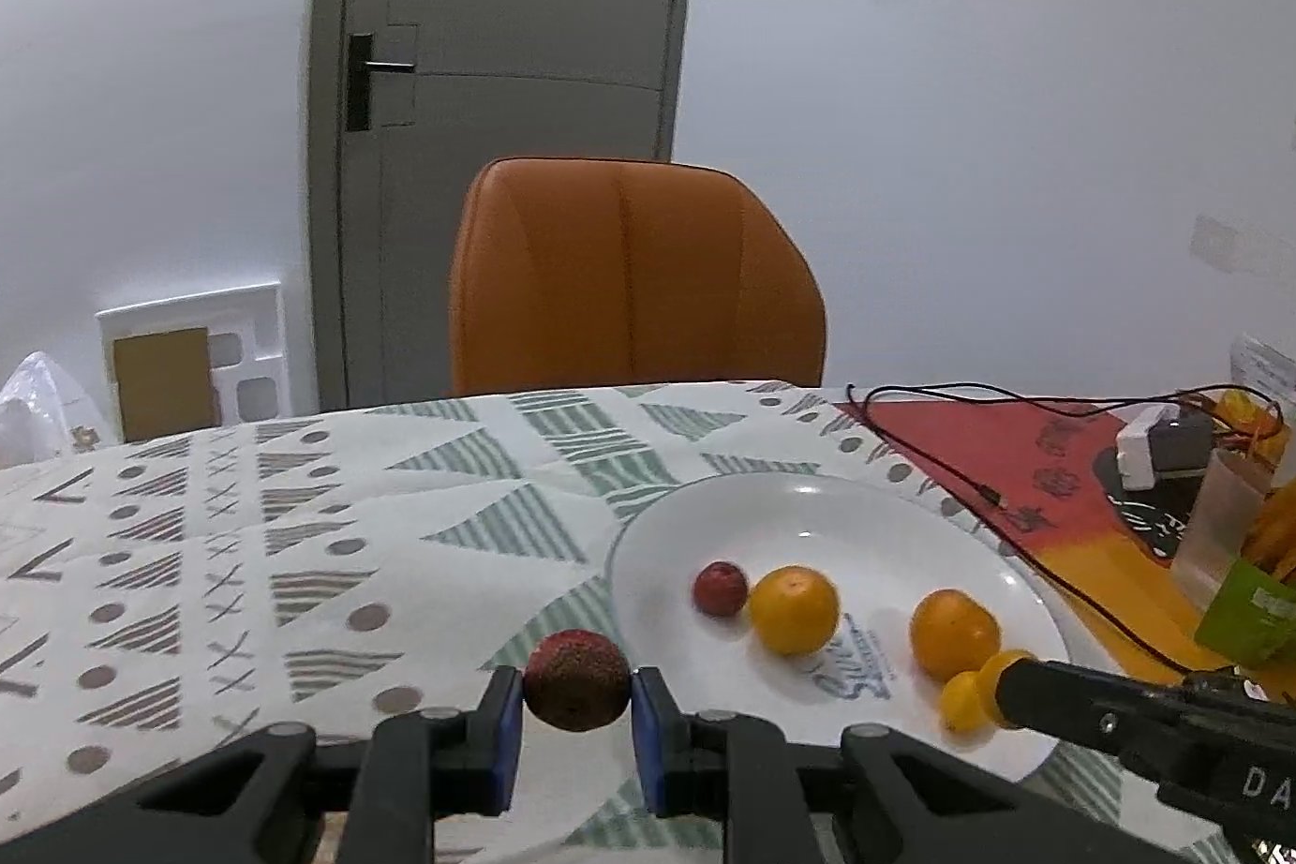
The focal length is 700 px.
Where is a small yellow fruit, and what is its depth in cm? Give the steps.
Location: (794, 605)
Edges: (756, 633), (833, 587)
Apparent size = sqrt((833 - 756)^2 + (633 - 587)^2) = 90 px
Actual size ≈ 3.8 cm
Distance = focal length * actual size / apparent size = 700 * 3.8 / 90 = 29.6 cm
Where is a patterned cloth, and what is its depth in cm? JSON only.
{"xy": [65, 631], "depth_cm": 25.5}
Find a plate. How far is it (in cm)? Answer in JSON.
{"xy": [882, 550], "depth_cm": 33.3}
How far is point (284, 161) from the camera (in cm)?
130.4
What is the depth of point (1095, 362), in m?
0.706
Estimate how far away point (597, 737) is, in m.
0.249
